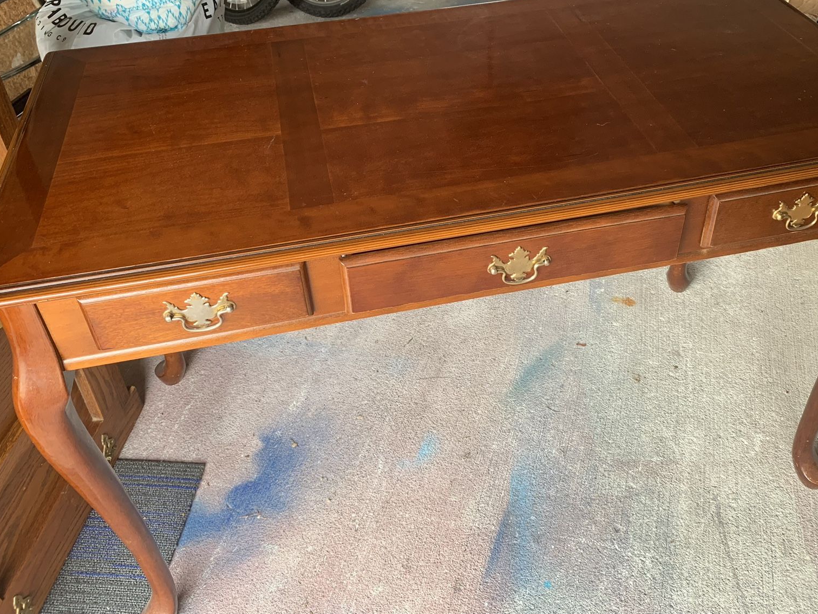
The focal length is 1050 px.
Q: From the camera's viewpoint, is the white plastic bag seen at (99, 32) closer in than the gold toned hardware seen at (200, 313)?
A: no
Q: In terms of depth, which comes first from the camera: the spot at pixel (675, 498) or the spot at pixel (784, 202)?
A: The spot at pixel (784, 202) is in front.
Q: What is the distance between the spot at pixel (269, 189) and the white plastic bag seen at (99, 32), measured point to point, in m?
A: roughly 0.86 metres
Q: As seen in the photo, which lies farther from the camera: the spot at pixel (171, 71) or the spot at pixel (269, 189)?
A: the spot at pixel (171, 71)
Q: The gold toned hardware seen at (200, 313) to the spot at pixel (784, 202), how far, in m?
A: Roughly 0.80 metres in a straight line.
